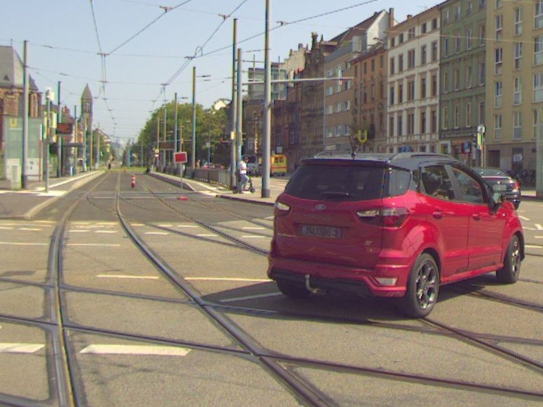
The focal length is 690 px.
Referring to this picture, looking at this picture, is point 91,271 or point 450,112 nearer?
point 91,271

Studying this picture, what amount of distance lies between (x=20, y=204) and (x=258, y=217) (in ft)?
51.8

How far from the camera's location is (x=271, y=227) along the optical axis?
6689 millimetres

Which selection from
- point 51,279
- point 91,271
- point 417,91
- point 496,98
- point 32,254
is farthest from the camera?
point 417,91

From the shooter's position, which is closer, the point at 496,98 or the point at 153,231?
the point at 153,231

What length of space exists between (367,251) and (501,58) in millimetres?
53842

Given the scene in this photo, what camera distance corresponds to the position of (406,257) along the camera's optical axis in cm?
686

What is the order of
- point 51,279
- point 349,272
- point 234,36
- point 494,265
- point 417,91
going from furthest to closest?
1. point 417,91
2. point 234,36
3. point 51,279
4. point 494,265
5. point 349,272

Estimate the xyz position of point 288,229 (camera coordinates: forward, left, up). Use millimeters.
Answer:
(6591, -169, -236)

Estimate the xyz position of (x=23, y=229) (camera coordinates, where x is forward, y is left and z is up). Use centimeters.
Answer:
(1540, 525, -50)

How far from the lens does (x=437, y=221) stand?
7.30m

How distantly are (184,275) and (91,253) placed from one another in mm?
2868

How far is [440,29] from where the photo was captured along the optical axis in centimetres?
6666

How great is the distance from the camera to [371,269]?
6243 millimetres

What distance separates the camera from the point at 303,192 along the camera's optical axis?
21.6 ft

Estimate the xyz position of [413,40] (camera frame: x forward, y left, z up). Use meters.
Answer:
(72.68, -15.31, 16.83)

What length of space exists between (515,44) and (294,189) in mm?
52196

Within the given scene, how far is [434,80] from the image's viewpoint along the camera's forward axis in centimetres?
6819

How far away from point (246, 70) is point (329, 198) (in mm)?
30012

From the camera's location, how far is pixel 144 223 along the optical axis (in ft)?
54.3

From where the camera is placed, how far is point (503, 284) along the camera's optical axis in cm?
833

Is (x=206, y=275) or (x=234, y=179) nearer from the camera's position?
(x=206, y=275)

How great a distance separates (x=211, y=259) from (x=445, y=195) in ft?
12.4
